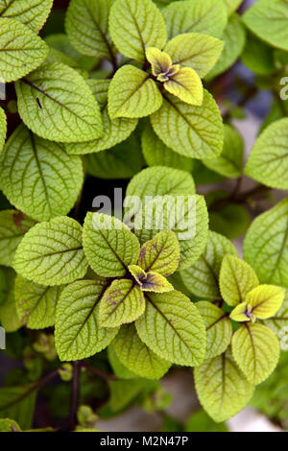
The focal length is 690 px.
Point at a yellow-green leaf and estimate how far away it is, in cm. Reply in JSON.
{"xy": [222, 387], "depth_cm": 41.0}
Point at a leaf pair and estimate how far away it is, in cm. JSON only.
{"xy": [247, 311], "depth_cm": 41.0}
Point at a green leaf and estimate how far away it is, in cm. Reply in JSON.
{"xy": [59, 105], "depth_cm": 39.4}
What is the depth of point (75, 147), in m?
0.402
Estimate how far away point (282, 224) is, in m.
0.452
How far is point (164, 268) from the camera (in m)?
0.381
